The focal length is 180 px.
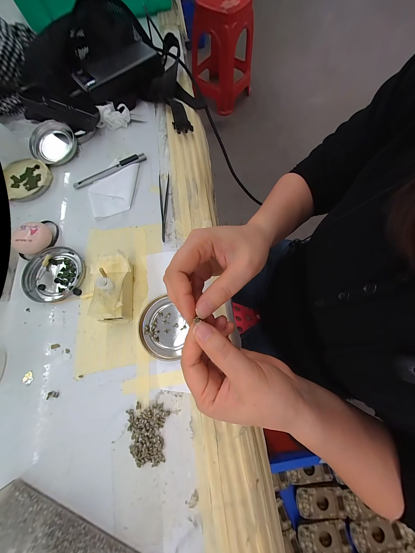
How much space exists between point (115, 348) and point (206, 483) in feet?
0.57

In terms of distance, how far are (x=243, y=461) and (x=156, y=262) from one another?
0.25 m

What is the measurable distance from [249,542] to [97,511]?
0.15m

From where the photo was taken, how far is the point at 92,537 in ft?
0.57

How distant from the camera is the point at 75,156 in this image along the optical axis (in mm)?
324

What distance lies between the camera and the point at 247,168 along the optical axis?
145.6 centimetres

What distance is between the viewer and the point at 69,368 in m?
0.22

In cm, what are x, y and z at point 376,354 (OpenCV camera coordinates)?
(14.3, 6.6, 15.6)

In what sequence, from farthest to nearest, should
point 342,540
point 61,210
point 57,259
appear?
point 342,540
point 61,210
point 57,259

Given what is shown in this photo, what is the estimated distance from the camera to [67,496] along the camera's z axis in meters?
0.19

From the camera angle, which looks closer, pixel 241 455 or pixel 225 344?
pixel 225 344

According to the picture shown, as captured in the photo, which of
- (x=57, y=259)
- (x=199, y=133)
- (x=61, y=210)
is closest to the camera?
(x=57, y=259)

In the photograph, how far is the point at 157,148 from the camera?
1.064ft

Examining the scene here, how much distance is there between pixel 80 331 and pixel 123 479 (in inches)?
6.53

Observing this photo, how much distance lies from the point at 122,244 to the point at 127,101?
29.4 centimetres

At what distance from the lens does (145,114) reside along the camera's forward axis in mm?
347

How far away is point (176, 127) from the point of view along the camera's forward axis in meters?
0.32

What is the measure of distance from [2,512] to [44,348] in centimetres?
14.9

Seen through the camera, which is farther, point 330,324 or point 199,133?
point 199,133

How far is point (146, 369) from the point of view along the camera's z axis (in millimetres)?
223

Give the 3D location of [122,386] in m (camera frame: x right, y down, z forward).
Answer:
(-0.101, 0.132, 0.219)

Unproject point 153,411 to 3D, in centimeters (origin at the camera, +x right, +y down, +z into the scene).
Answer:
(-6.2, 15.3, 20.8)

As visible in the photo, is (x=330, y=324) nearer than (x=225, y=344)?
No
